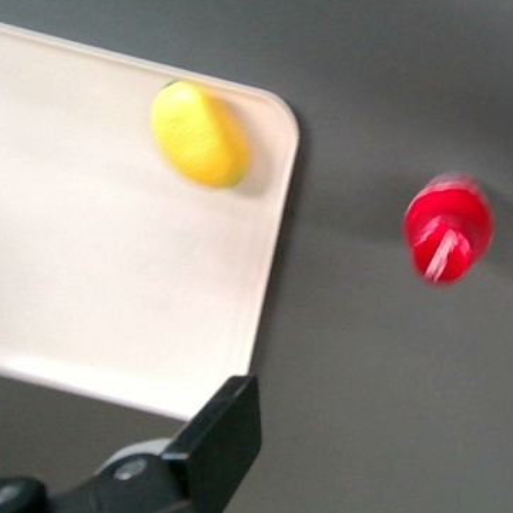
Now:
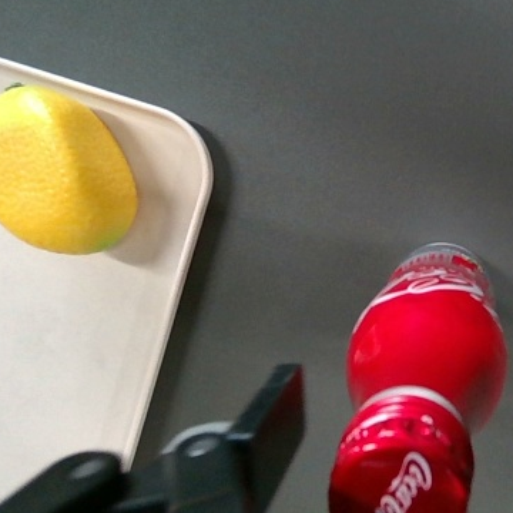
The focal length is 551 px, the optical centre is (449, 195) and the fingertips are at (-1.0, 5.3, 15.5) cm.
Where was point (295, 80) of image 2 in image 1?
[348, 66]
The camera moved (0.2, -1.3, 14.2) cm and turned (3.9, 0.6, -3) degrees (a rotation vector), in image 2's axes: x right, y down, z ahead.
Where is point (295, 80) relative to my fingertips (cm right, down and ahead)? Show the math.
Match in image 1: (348, 66)
Lens distortion: small
Corrected for the turn = (348, 66) rotated by (-3.9, -0.6, 3) degrees = (349, 100)
Disparity in x = 349 − 295 = 54 px
Pixels from centre = 349 − 449 = -100 px
Depth = (focal length × move right − pixels from centre × move ahead) / disparity = (551 × 0.2 − (-100) × 14.2) / 54 = (110.2 − (-1420)) / 54 = 1530.2 / 54 = 28.3 cm
Right of the camera = (x − centre x) × depth / focal length = (295 − 449) × 28.3 / 551 = -7.9 cm
Down from the camera = (y − centre y) × depth / focal length = (80 − 195) × 28.3 / 551 = -5.9 cm
Offset = (right, down, depth) − fingertips = (-7.9, -5.9, 28.3) − (-1.0, 5.3, 15.5) = (-6.9, -11.2, 12.8) cm
Between the fingers? no
